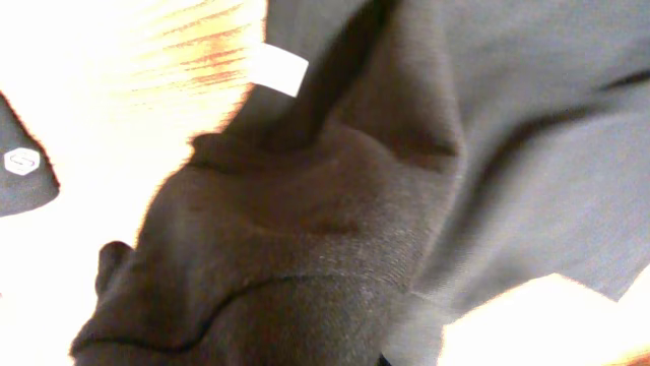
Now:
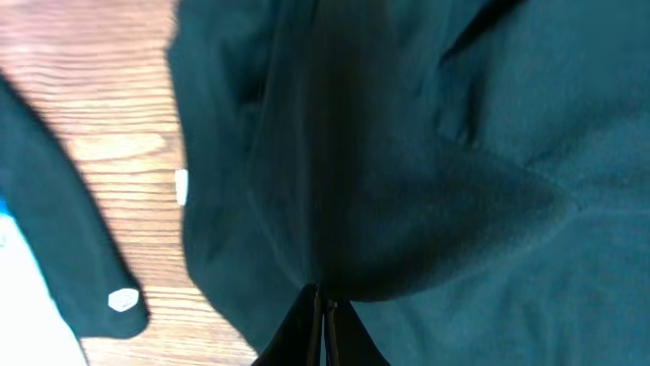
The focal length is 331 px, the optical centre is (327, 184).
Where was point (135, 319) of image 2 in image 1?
[40, 185]
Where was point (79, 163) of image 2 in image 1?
out of view
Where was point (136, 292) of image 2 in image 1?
[37, 155]
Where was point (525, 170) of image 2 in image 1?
out of view
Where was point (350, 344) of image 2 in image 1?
on the gripper
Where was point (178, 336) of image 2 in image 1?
[96, 208]
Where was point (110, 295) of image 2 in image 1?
[5, 155]
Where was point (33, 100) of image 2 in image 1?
out of view
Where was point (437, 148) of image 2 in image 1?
out of view
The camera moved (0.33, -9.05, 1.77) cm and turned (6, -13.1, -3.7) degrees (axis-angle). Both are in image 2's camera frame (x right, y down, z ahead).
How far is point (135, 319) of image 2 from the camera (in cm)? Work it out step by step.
Match in image 1: (40, 185)
Lens distortion: small
Without the rotation = (40, 185) rotated by (-6, 13.1, 3.7) degrees = (151, 204)
Parallax in y = 204 - 319 = -115 px
Pixels from centre = 204 - 184 = 20 px
Depth = (focal length * move down - pixels from centre * move ahead) / parallax = (331 * (-9.05) - 20 * 1.77) / (-115) = (-2995.55 - 35.4) / (-115) = -3030.95 / (-115) = 26.4 cm
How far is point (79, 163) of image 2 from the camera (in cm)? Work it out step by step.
Match in image 1: out of view, so can't triangulate
Depth ≈ 23.3 cm
